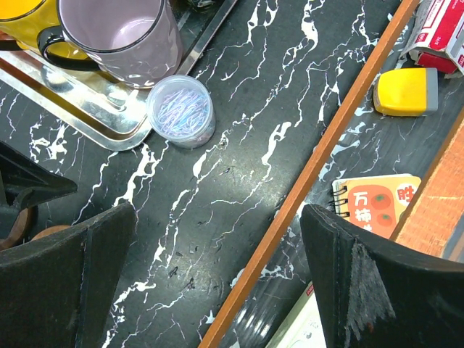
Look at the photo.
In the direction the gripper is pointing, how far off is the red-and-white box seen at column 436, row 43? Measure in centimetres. 17.4 centimetres in the pointing direction.
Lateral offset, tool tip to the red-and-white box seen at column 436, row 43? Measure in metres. Just about 0.198 metres to the right.
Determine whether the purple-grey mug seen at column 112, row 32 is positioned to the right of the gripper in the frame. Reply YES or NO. NO
